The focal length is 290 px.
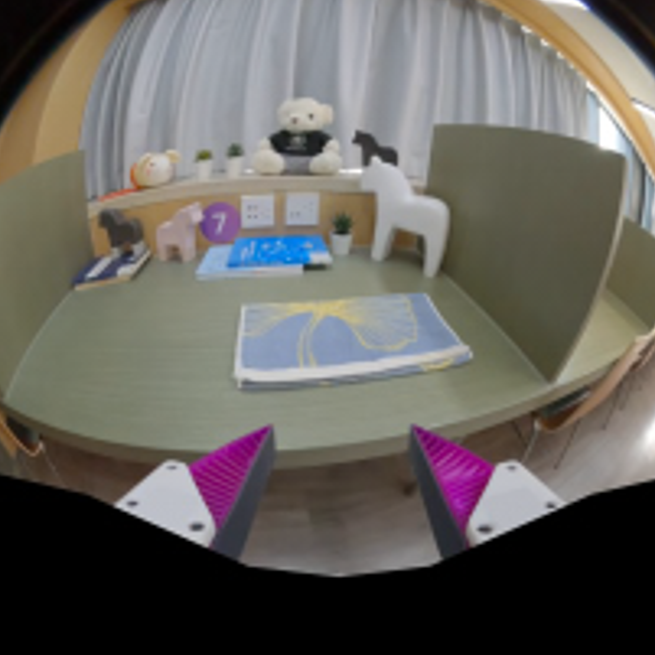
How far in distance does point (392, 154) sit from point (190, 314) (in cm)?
67.8

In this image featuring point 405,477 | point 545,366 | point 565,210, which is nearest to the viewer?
point 565,210

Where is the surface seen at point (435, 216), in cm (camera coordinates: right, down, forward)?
(24.6, -25.4, 58.8)

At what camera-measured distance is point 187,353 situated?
0.402 metres

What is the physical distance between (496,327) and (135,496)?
1.961 feet

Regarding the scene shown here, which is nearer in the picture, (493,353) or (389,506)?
(493,353)

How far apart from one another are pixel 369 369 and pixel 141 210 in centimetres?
74.3

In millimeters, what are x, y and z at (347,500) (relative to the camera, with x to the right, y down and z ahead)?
(66, 646, 923)

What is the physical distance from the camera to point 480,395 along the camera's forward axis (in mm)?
361

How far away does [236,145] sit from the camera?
0.665 metres

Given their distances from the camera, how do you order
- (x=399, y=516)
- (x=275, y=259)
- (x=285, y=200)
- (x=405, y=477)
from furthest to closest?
(x=405, y=477), (x=399, y=516), (x=285, y=200), (x=275, y=259)

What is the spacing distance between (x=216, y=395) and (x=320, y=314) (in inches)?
8.88

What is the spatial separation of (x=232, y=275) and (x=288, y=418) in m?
0.396

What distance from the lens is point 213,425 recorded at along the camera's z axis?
0.308 metres

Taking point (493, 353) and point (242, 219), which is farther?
point (242, 219)

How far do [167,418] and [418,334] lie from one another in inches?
15.43

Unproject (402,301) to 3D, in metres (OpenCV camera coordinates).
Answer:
(0.141, -0.049, 0.524)

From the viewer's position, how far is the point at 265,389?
0.360 meters

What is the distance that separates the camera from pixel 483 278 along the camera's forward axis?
535mm

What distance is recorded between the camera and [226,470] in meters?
0.106

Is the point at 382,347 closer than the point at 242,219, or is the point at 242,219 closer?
the point at 382,347

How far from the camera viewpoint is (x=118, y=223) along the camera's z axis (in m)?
0.567

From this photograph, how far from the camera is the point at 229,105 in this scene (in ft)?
2.758
